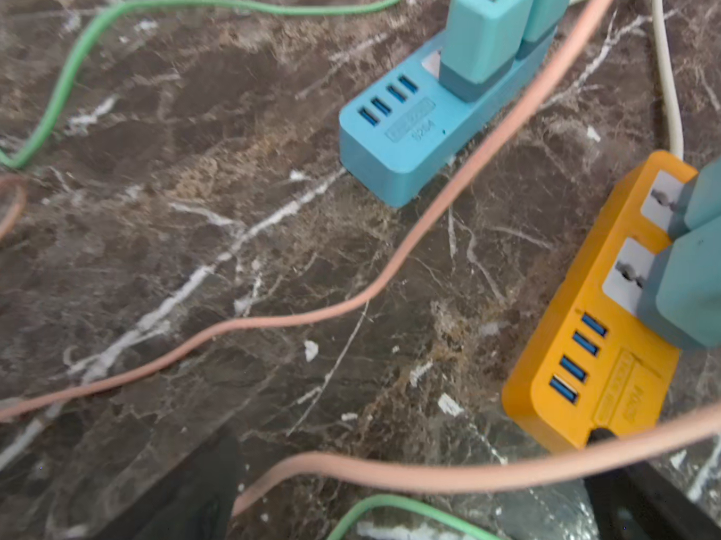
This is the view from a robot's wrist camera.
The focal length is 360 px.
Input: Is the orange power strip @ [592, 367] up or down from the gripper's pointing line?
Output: down
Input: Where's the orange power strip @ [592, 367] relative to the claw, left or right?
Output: right
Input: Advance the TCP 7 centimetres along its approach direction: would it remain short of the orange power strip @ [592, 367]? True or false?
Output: false
